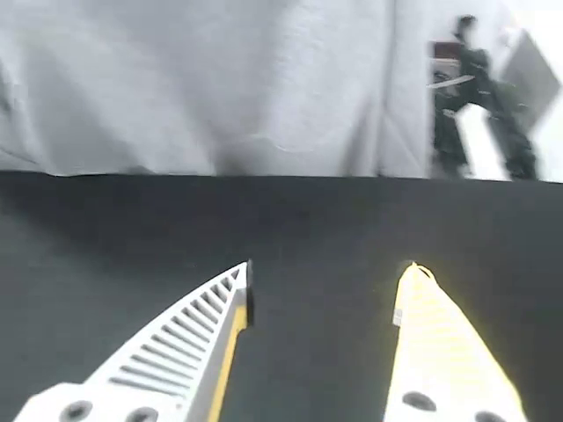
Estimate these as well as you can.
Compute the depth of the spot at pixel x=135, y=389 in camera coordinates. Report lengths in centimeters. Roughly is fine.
7
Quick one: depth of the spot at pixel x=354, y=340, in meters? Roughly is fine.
0.36
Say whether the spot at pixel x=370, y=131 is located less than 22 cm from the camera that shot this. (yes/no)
no
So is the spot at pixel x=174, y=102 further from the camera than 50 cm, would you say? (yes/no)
no
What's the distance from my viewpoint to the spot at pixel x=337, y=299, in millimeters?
380
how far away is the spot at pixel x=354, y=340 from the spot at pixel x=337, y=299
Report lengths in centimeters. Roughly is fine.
4
